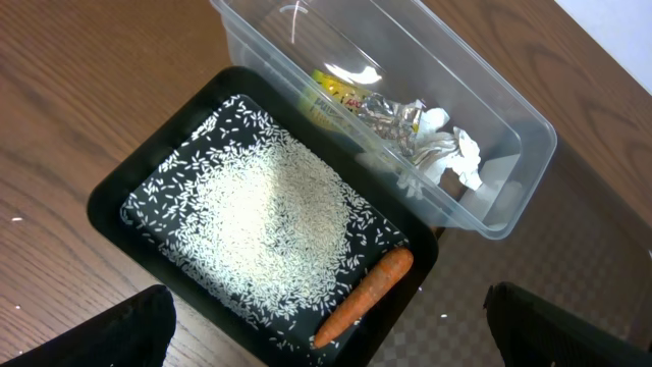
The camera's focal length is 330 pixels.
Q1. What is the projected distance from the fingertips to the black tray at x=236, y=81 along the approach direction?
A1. About 26.1 cm, forward only.

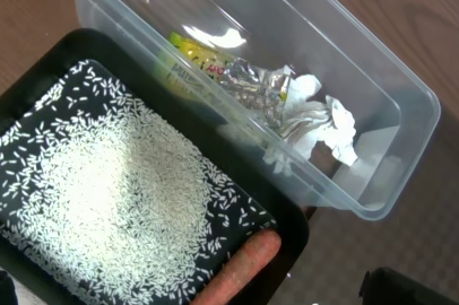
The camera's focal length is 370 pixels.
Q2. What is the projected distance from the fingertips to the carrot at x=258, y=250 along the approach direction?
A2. About 18.4 cm, forward only.

